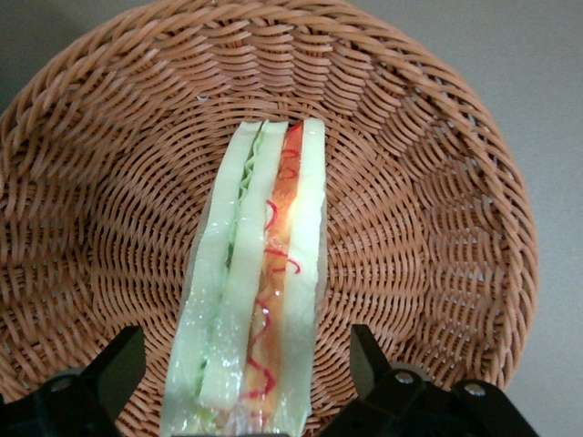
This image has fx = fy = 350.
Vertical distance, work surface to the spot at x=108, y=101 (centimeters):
4
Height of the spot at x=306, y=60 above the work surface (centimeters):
4
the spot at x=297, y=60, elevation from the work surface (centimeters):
4
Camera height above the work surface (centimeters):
22
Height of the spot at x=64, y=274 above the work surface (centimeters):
2
